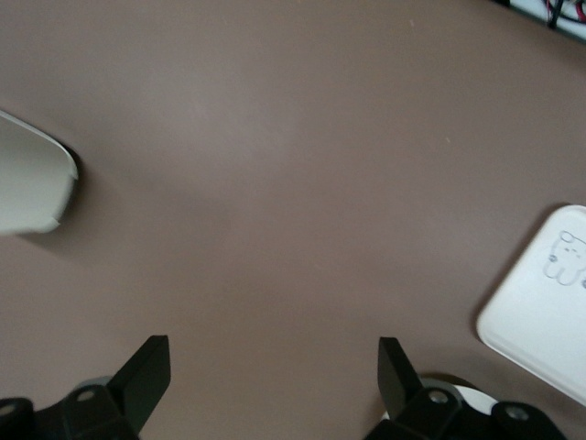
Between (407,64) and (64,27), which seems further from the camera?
(64,27)

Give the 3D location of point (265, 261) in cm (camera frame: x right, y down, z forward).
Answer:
(-4.3, 5.3, 50.2)

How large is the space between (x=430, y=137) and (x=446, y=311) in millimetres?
237

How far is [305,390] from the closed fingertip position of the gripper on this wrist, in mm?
394

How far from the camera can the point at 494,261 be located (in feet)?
1.56

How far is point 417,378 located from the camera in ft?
0.39

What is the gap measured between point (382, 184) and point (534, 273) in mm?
233

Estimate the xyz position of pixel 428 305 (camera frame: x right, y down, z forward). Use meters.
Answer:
(0.183, 0.112, 0.487)

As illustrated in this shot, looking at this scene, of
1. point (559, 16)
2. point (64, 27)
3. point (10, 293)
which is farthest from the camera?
point (10, 293)

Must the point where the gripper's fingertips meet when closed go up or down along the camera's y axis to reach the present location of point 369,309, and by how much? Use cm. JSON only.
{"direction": "down", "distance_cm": 5.7}

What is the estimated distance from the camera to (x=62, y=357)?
54.4cm

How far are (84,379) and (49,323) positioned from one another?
10.3cm

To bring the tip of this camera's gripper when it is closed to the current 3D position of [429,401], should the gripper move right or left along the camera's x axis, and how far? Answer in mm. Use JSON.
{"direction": "right", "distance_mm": 49}

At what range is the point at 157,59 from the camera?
0.49m

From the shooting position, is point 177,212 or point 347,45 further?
point 177,212

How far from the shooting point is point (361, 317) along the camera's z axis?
0.50 metres

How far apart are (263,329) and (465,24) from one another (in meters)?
0.49

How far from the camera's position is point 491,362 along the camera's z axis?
0.49m

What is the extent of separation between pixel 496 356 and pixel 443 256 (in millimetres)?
158

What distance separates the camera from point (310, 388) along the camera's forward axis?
0.51m

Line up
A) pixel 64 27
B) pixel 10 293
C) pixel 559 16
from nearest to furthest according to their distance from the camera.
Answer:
pixel 559 16 → pixel 64 27 → pixel 10 293

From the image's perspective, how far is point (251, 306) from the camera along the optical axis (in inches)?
20.06

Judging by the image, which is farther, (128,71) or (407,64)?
(128,71)

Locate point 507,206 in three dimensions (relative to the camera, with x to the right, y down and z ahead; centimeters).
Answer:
(28.1, -2.3, 46.7)

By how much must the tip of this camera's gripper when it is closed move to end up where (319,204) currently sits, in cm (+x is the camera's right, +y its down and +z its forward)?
(4.2, -8.8, 32.4)

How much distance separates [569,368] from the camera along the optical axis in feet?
1.55

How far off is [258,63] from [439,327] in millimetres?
438
